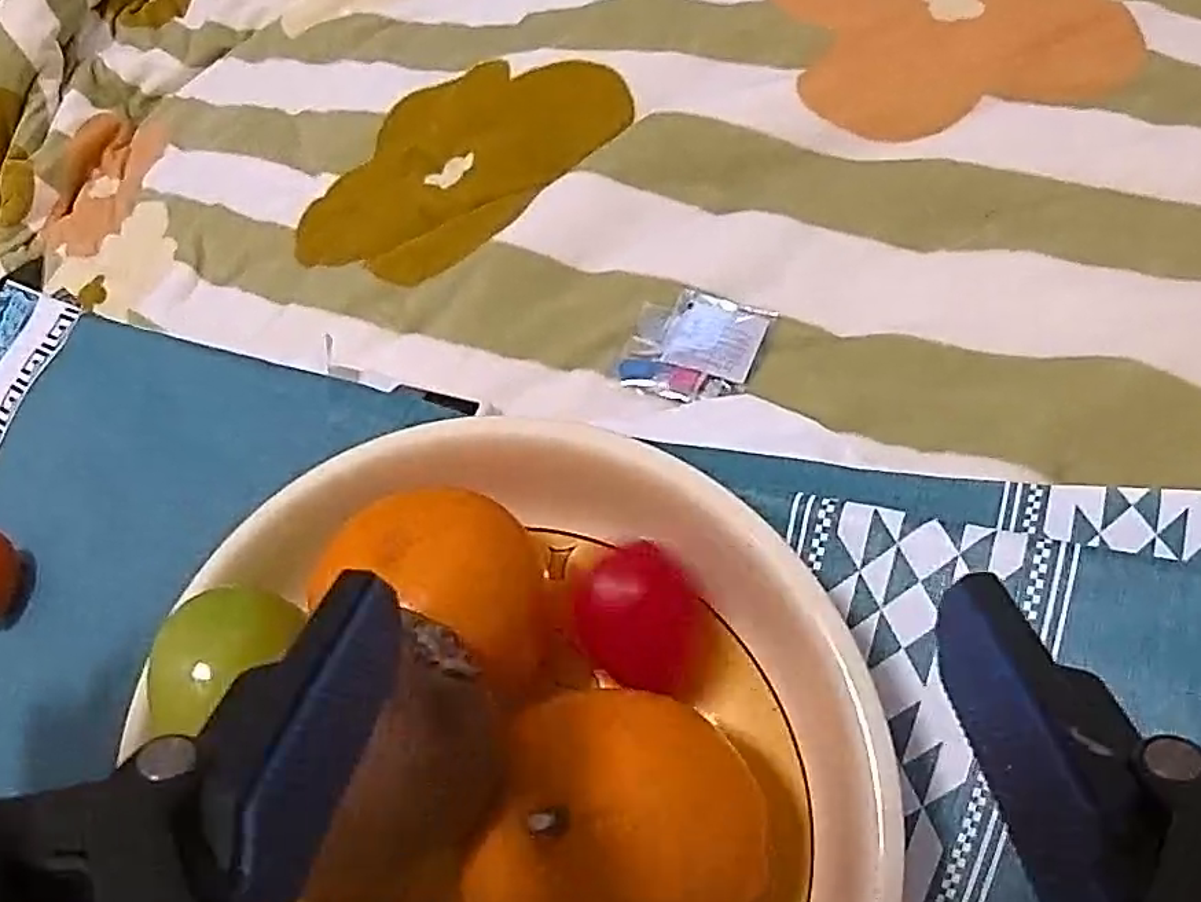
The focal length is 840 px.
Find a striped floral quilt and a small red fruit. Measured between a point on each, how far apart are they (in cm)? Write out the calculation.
Striped floral quilt: at (799, 142), depth ≈ 54.1 cm
Small red fruit: at (641, 616), depth ≈ 17.5 cm
Offset in the image plane ≈ 22.4 cm
Depth offset = 54.1 − 17.5 = 36.6 cm
Total distance = √(offset in the image plane² + depth offset²) = √(22.4² + 36.6²) = 42.9 cm
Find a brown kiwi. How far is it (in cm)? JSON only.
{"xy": [428, 747], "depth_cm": 12.3}
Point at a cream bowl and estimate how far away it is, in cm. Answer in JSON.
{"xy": [854, 747], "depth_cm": 14.0}
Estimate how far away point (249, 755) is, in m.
0.070
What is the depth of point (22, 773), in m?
0.225
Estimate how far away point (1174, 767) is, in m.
0.068
